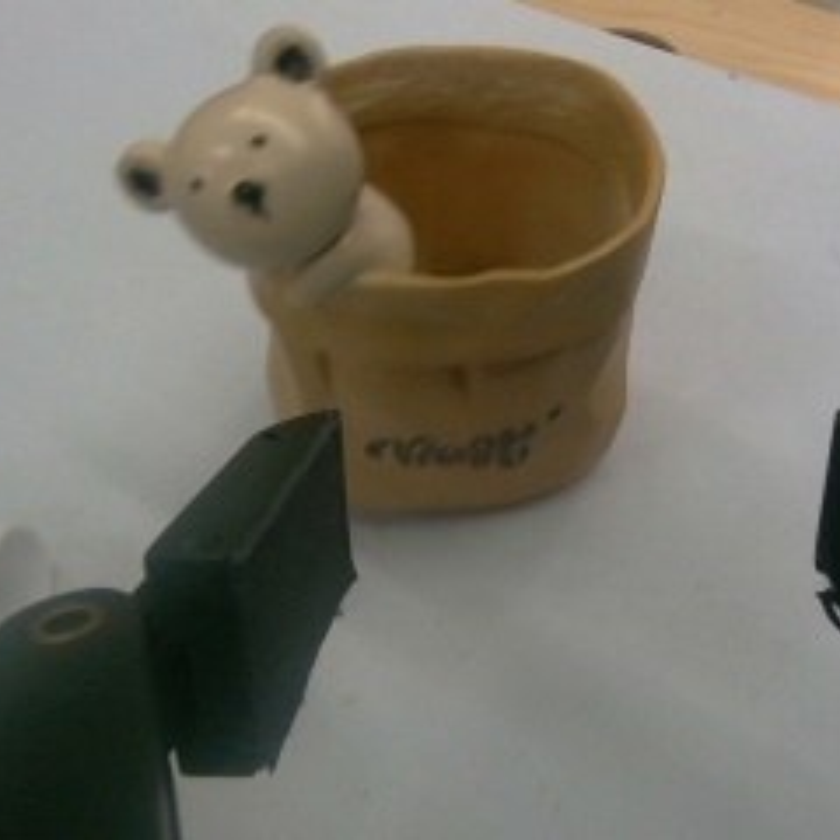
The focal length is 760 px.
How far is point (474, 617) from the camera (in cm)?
16.8
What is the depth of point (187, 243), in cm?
23.2
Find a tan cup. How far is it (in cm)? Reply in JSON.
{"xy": [463, 355], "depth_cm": 12.9}
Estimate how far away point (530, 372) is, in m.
0.14
